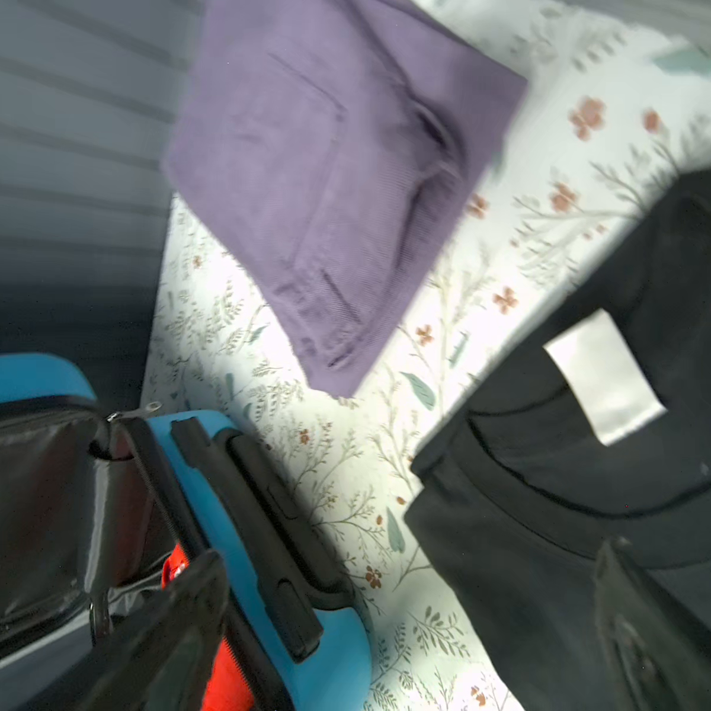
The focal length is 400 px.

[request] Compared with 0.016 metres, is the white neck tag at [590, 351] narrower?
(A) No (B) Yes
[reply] (A)
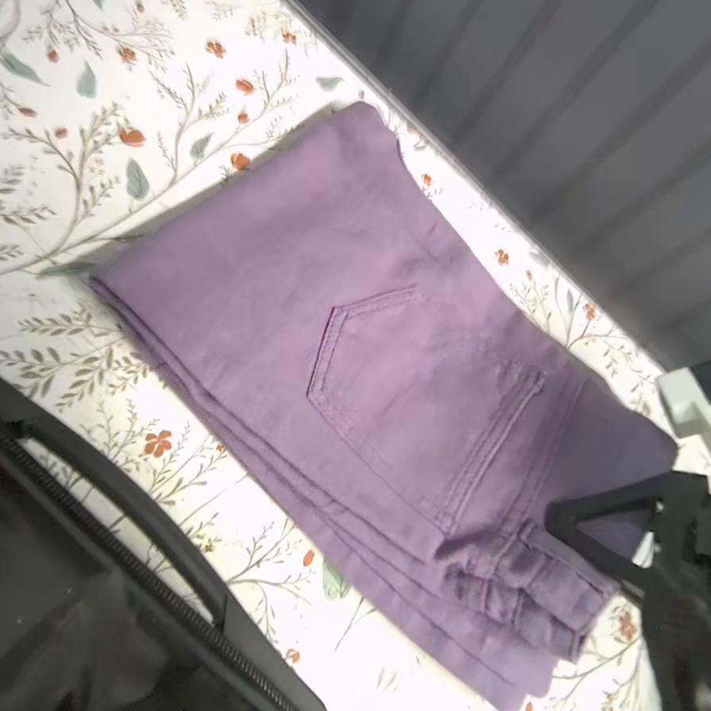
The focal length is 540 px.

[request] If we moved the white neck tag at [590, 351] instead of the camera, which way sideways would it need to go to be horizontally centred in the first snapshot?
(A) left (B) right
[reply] (A)
